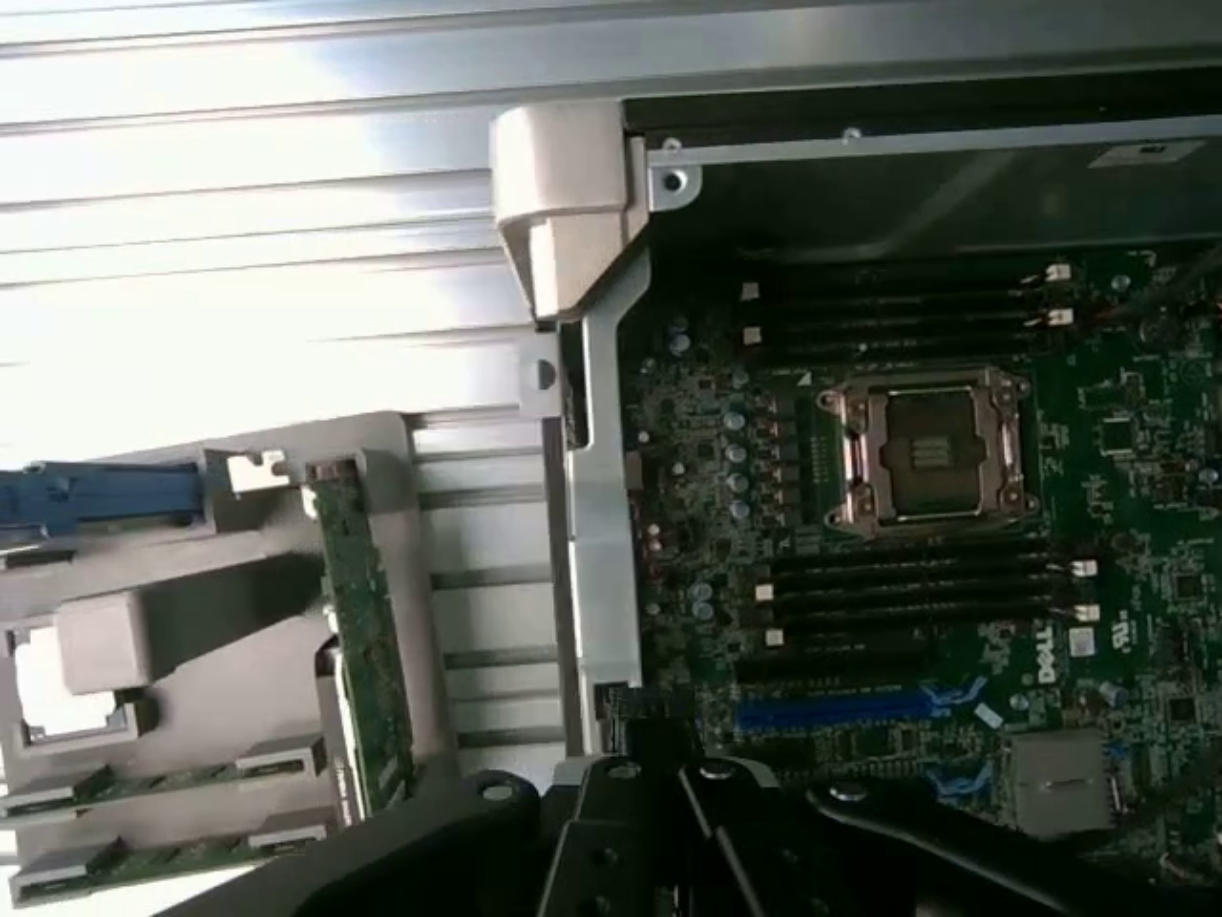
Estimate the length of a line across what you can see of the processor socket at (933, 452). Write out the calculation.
True span: about 8.5 cm
Edge pixels: (842, 459), (1019, 446)
Apparent span = sqrt((1019 - 842)^2 + (459 - 446)^2) = 177 px
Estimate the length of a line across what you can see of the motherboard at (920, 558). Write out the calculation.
True span: about 24.5 cm
Edge pixels: (920, 262), (920, 780)
Apparent span = 780 - 262 = 518 px
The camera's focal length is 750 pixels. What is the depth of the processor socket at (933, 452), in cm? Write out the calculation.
Distance from the camera = focal length * true span / apparent span = 750 * 8.5 / 177 = 36.0 cm
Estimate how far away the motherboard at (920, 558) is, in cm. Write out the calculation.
Distance from the camera = focal length * true span / apparent span = 750 * 24.5 / 518 = 35.5 cm
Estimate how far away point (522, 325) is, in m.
0.370
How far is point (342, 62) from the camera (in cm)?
37.0
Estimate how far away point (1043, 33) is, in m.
0.360
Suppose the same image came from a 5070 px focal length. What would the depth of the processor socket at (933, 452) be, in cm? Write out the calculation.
Distance from the camera = focal length * true span / apparent span = 5070 * 8.5 / 177 = 243.5 cm
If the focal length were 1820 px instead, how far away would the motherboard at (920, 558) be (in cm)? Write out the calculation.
Distance from the camera = focal length * true span / apparent span = 1820 * 24.5 / 518 = 86.1 cm
